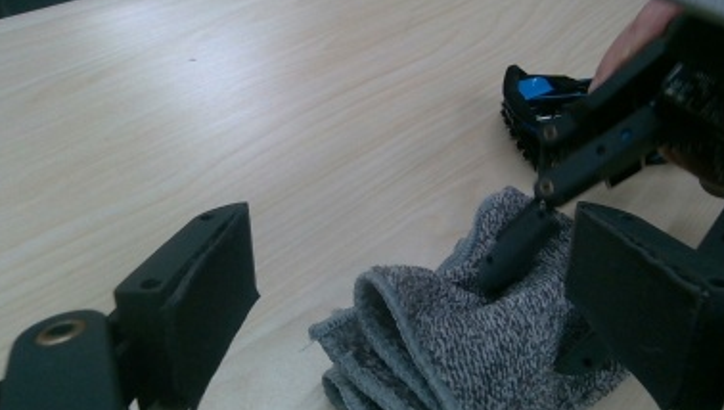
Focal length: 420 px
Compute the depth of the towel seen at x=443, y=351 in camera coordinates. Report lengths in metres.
0.134 metres
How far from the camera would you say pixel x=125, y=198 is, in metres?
0.224 metres
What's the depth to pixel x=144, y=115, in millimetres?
262 millimetres
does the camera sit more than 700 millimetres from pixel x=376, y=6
no
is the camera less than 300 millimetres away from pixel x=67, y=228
yes
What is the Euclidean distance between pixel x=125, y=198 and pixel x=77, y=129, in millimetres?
68 millimetres
